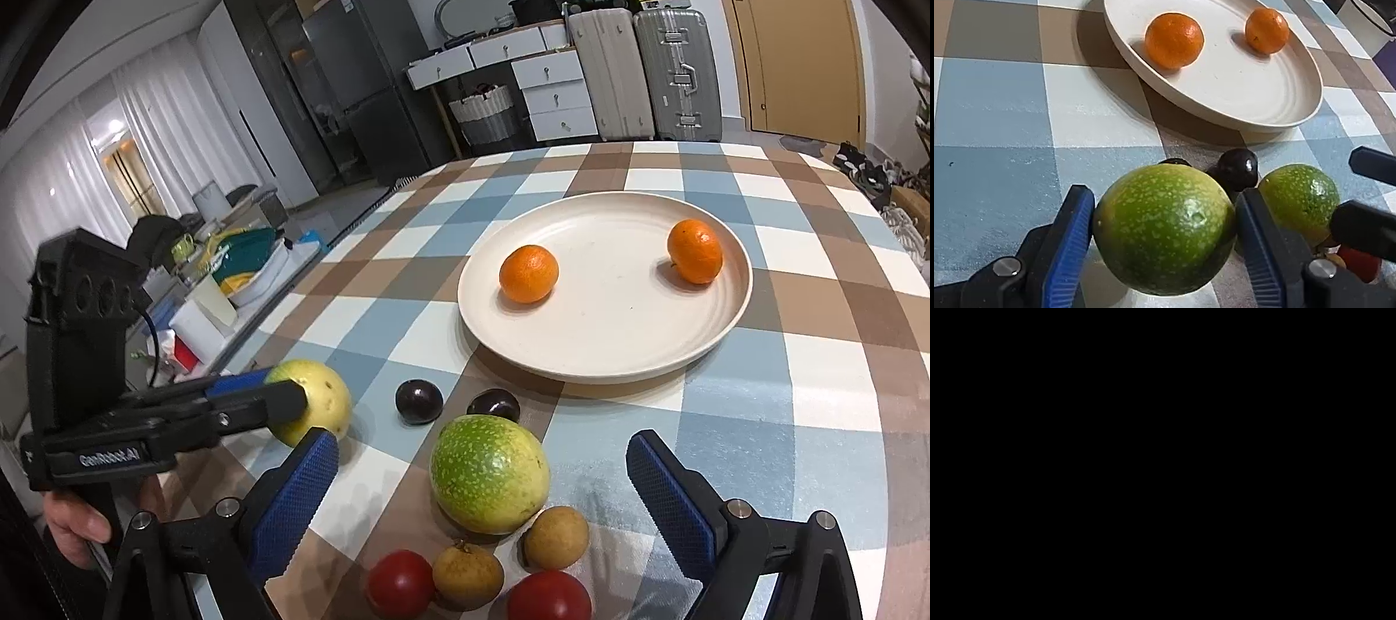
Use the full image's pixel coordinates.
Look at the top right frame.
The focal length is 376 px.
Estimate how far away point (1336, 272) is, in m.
0.075
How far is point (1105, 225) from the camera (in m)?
0.110
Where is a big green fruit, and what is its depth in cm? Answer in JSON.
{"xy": [1165, 230], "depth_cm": 10.3}
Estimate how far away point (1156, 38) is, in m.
0.248
